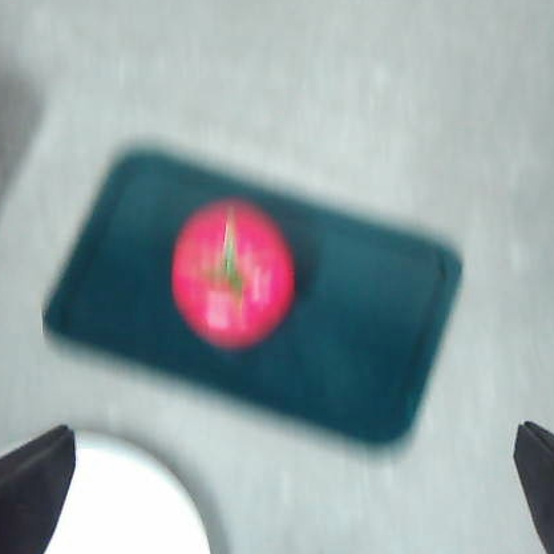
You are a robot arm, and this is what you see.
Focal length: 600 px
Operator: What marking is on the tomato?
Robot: A green stem mark with pale highlights
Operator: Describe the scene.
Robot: A red tomato with a green stem sits on a dark teal rectangular tray, on a pale grey surface. Part of a round white object, likely a plate, shows at the lower left. Dark gripper fingers are visible at the lower left and right edges, and the image is blurry.
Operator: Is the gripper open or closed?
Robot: The gripper is open, with its fingers wide apart.
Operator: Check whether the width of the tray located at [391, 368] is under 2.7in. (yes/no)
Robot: no
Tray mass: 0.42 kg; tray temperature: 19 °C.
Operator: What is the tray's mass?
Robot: 0.42 kg
